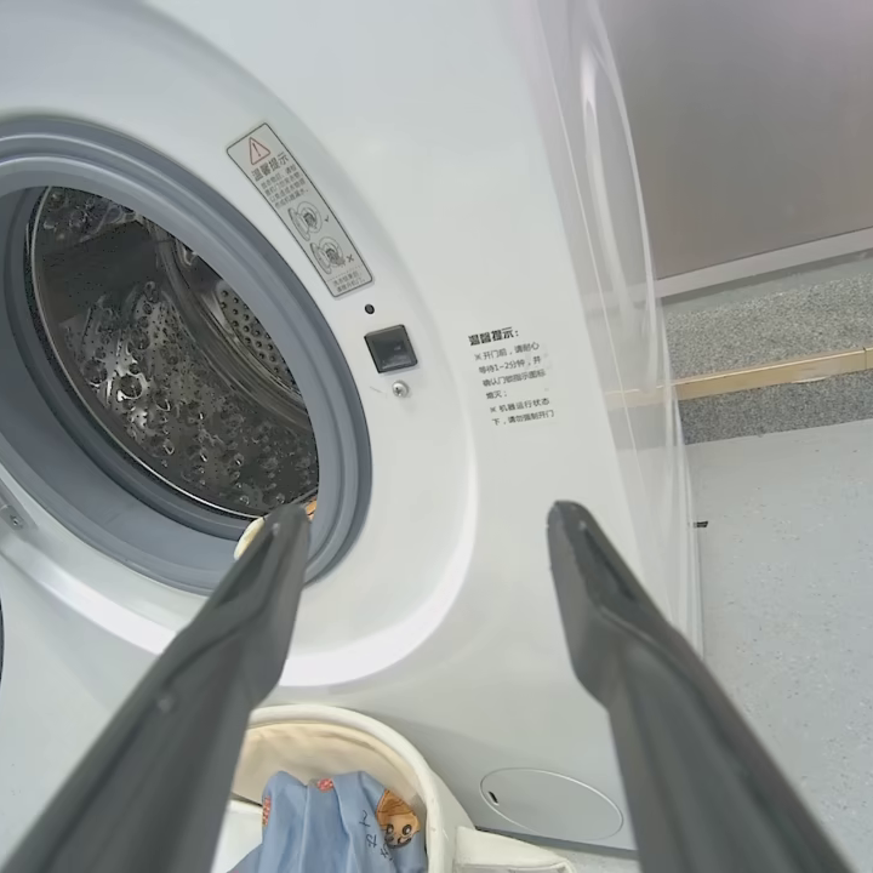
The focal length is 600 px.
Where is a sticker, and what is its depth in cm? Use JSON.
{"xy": [257, 153], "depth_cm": 26.8}
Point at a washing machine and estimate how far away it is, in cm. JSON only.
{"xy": [387, 349], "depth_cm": 30.2}
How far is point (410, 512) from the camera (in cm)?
36.1
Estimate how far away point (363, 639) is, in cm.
44.3
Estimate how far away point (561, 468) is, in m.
0.287
